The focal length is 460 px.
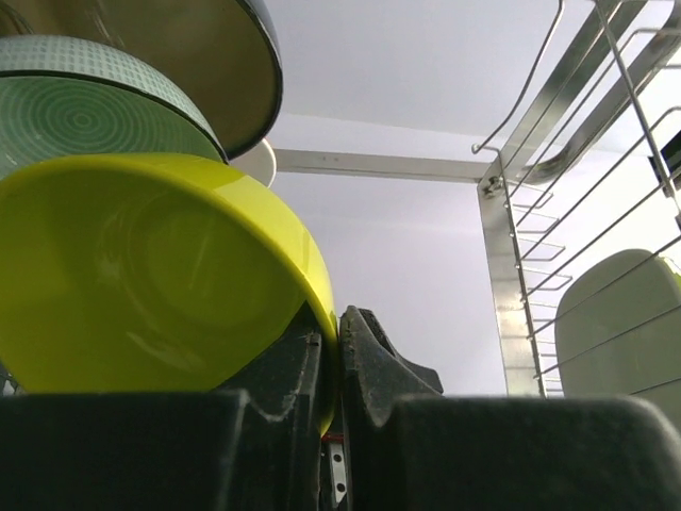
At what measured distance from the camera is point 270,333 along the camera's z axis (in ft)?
0.566

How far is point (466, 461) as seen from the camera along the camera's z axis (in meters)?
0.031

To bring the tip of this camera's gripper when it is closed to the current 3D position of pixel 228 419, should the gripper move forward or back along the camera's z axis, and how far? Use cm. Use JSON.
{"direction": "back", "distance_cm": 11.5}

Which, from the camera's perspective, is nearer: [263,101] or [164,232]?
[164,232]

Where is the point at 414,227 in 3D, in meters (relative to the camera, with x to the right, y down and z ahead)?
(0.141, -0.054, 0.882)

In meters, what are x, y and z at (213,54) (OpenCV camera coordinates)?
(-0.058, -0.091, 0.209)

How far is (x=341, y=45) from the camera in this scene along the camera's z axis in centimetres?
80.5

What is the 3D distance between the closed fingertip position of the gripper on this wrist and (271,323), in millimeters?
33

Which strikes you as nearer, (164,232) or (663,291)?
(164,232)

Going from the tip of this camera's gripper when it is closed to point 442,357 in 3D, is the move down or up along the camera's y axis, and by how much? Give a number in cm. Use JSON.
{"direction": "down", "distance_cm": 15.5}

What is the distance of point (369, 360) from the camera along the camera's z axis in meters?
0.096

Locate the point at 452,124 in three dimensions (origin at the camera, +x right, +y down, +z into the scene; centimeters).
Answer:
(23.9, -28.0, 98.3)

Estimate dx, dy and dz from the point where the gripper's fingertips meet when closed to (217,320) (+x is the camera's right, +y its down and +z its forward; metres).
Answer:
(-0.045, 0.006, 0.030)

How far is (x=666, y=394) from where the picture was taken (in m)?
0.215

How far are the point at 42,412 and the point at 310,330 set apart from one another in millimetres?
85

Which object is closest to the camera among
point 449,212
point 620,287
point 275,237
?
point 275,237

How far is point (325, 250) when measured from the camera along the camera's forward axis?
83.6 cm

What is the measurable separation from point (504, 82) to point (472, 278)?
38.3 cm

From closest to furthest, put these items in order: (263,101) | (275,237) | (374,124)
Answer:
1. (275,237)
2. (263,101)
3. (374,124)

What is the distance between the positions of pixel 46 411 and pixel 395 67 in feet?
2.941

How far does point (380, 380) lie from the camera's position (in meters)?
0.085

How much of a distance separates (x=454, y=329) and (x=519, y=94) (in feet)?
1.582

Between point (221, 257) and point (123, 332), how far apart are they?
47 millimetres

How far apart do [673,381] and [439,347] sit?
59.4cm

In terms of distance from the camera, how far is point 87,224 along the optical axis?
0.146 metres

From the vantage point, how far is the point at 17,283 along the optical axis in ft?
0.454

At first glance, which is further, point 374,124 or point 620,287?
point 374,124
